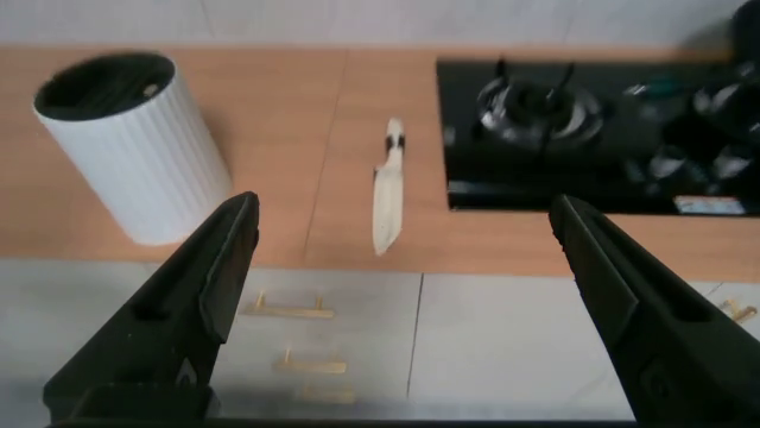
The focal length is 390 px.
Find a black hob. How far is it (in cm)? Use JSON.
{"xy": [594, 131], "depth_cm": 64.9}
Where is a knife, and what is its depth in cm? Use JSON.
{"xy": [388, 189], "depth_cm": 56.0}
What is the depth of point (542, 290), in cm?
53.6
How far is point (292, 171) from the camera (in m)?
0.609
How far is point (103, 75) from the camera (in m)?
0.437
